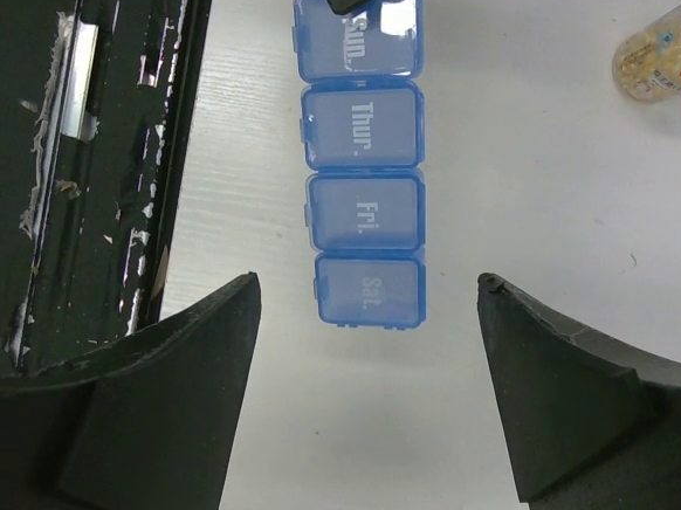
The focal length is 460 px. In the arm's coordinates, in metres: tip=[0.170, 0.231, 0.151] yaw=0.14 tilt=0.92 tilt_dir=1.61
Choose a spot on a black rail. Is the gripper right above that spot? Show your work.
Black rail: at (117, 124)
Spot straight below the gripper: (366, 280)
Offset right in the image ~ -0.135 m
Offset up in the image ~ 0.085 m
Image right, in the arm's axes = (cos(yaw), sin(yaw)) = (cos(0.14), sin(0.14)) = (0.990, 0.140)
Image up, in the arm's axes = (-sin(yaw), cos(yaw)) = (-0.140, 0.990)
Move = offset right * image right + offset up * image up = -0.135 * (0.990, 0.140) + 0.085 * (-0.140, 0.990) = (-0.146, 0.065) m
Target = tip + move = (0.170, 0.231) + (-0.146, 0.065) = (0.024, 0.296) m
Length of the move = sqrt((-0.146)**2 + 0.065**2) = 0.160 m
Lined up (within 0.02 m)? 0.160 >= 0.02, so no
